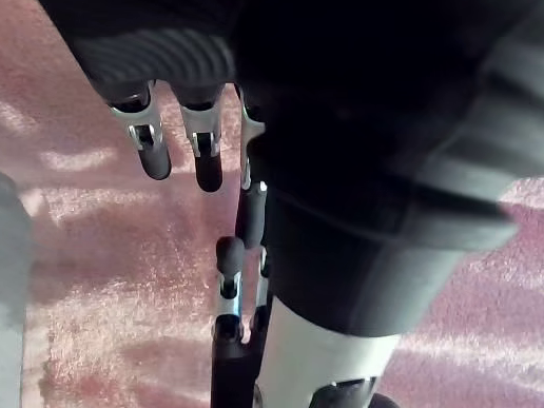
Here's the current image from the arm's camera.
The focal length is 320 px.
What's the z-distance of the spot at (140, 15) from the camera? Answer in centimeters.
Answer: 6.8 centimeters
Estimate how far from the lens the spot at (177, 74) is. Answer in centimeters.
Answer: 8.5 centimeters
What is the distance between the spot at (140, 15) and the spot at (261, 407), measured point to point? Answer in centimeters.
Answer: 9.6 centimeters
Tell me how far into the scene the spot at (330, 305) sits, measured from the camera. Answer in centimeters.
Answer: 7.0 centimeters
